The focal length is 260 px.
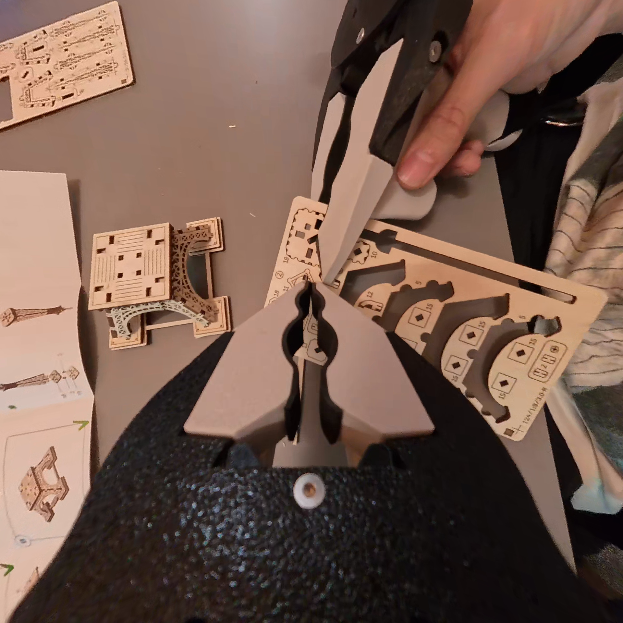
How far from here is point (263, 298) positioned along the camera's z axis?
17.9 centimetres

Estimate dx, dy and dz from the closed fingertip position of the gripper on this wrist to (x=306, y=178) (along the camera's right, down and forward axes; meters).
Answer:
(-0.004, -0.082, 0.037)

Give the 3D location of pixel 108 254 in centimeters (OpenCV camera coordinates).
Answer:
(-11.8, -3.3, 15.3)

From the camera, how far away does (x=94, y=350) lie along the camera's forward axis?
0.603 feet

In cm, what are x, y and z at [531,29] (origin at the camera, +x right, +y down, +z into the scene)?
(8.8, -11.2, 10.4)

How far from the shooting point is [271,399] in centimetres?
7.2

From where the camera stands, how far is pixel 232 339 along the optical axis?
0.305 ft

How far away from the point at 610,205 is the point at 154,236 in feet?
0.913

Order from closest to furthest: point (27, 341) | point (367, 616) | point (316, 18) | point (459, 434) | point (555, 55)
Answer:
1. point (367, 616)
2. point (459, 434)
3. point (555, 55)
4. point (27, 341)
5. point (316, 18)

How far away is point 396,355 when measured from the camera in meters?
0.087

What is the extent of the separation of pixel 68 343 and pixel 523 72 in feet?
0.998

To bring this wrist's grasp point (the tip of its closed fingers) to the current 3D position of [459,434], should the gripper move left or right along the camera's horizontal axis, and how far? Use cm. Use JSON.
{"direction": "right", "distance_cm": 3.6}

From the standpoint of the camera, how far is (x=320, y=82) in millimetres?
201

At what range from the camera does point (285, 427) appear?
0.072 meters

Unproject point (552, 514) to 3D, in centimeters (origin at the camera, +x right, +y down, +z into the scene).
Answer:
(13.2, 11.1, 14.3)

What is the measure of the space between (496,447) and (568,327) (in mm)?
114

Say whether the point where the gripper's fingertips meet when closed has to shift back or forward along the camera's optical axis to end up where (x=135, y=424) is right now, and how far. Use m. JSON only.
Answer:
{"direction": "back", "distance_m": 0.087}

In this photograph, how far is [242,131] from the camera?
0.660 ft

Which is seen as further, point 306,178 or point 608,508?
point 608,508

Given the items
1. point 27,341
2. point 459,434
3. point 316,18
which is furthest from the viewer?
point 316,18

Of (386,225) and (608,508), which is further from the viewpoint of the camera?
(608,508)

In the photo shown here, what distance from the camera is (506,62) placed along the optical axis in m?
0.109

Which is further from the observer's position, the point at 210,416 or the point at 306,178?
the point at 306,178

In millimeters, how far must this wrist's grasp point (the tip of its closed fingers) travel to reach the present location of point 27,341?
187

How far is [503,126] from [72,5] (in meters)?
0.381

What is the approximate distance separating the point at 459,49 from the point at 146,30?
0.878 ft

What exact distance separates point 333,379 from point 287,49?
26.6 centimetres
